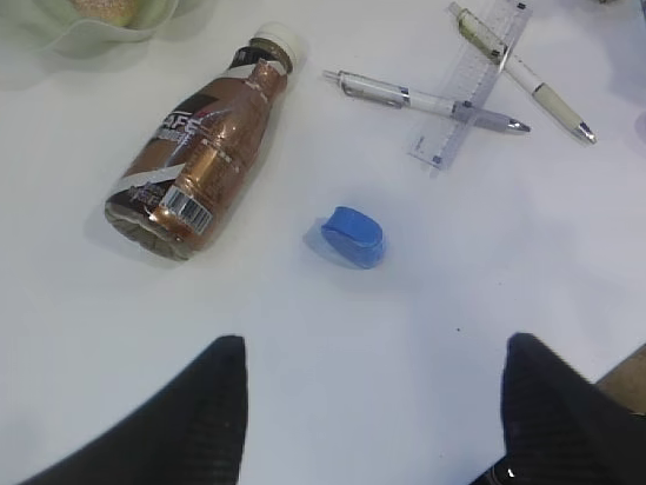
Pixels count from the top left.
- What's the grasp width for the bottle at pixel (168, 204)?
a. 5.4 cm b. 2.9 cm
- a
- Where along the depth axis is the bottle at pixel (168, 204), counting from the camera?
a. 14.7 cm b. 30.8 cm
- b
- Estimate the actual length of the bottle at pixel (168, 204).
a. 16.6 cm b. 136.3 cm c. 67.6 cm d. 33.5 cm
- a
